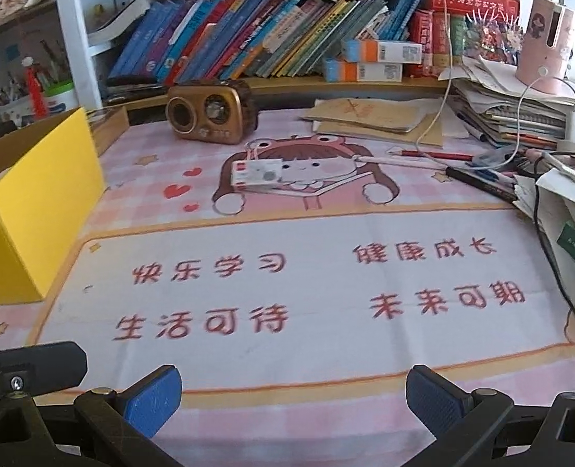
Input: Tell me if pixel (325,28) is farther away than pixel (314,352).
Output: yes
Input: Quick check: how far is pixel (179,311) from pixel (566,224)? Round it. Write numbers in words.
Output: thirty-six centimetres
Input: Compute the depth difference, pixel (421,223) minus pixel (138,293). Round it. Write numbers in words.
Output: six centimetres
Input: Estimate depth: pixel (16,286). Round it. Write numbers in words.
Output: twenty-nine centimetres
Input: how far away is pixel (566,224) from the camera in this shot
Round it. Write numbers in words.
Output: thirty centimetres
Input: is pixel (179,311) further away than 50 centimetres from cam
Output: no
